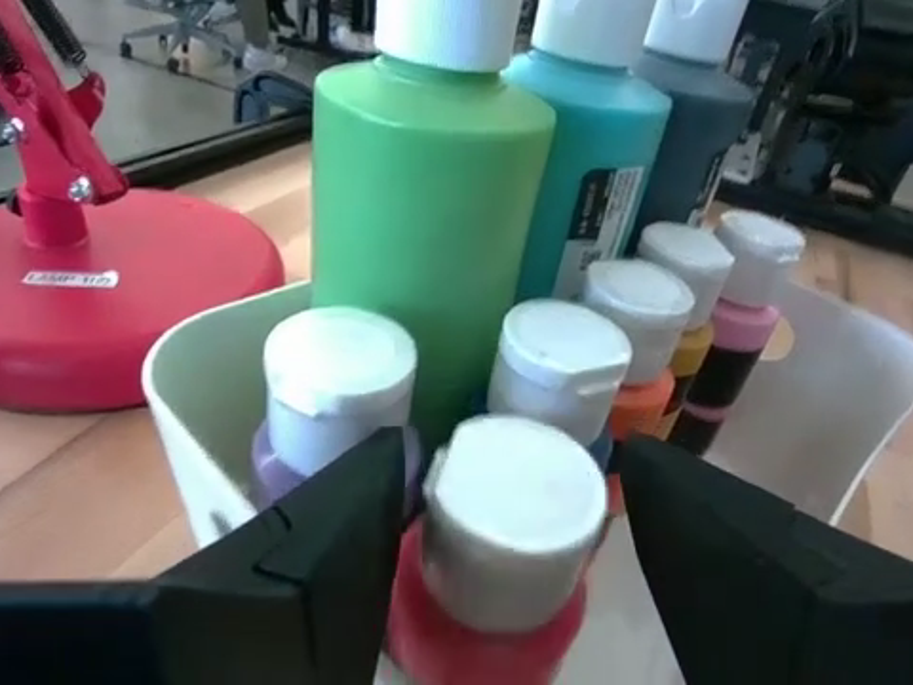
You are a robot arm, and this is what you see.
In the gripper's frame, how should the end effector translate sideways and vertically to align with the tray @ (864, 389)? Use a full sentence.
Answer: The sideways and vertical offset from the gripper's axis to the tray @ (864, 389) is 12.5 cm to the right and 2.7 cm down.
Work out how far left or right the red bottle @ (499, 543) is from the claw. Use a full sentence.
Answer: The left/right gap between the gripper fingers and the red bottle @ (499, 543) measures 0.5 cm to the left.
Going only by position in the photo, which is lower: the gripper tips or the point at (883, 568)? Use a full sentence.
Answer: In the photo, the point at (883, 568) appears lower than the gripper tips.
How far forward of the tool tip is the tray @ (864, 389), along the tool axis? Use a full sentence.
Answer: Along where the gripper points, the separation between its tips and the tray @ (864, 389) is 9.0 cm.
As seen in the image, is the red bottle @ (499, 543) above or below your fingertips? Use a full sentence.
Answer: The red bottle @ (499, 543) appears below the fingertips in the image.
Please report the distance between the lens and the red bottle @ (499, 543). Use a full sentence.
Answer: Seen from the camera, the red bottle @ (499, 543) lies at a depth of 8.2 cm.
